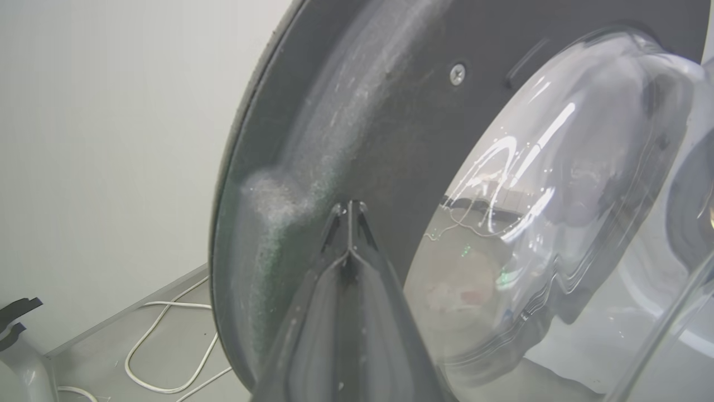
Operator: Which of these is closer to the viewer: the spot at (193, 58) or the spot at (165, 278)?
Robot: the spot at (193, 58)
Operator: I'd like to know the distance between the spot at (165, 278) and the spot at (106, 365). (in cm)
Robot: 24.7 centimeters
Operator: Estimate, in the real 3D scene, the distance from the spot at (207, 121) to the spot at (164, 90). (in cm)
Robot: 10.6 centimeters
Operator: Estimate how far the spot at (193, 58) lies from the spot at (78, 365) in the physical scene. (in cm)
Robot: 80.7 centimeters
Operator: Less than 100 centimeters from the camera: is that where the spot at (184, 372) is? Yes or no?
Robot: yes
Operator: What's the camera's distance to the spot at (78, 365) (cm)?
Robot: 64.9 centimeters
